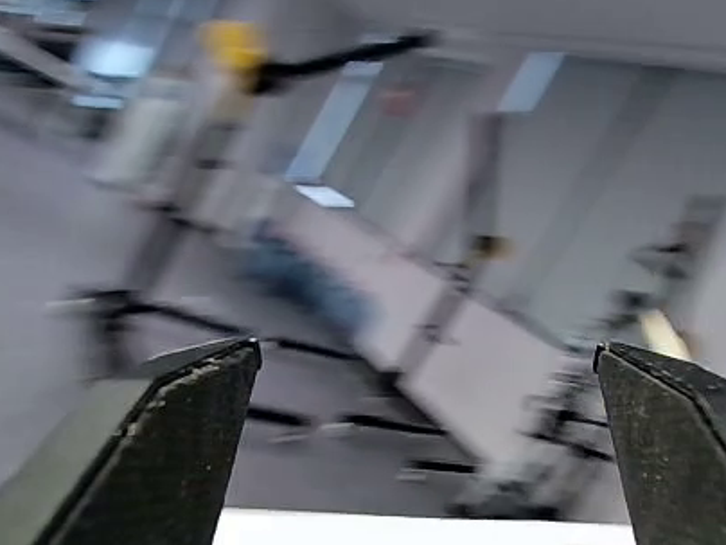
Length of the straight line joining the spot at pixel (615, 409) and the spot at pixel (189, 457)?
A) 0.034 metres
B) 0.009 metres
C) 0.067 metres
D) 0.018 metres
C
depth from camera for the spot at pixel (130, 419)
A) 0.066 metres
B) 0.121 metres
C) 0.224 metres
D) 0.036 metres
A
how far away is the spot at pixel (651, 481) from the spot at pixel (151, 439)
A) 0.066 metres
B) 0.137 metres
A
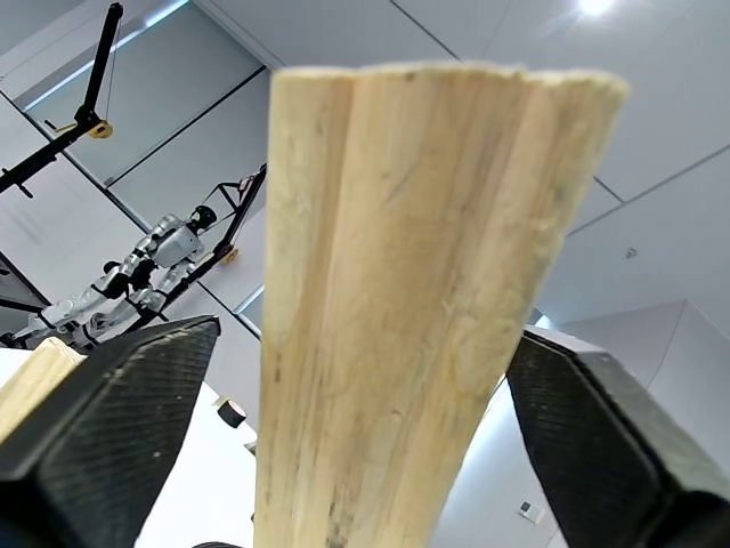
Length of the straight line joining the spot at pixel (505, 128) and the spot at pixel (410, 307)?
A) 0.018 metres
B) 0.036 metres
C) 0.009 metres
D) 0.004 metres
B
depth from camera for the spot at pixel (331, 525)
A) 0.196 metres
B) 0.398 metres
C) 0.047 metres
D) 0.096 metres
D
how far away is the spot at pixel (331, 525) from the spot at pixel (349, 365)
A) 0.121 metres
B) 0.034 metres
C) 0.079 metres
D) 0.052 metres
D
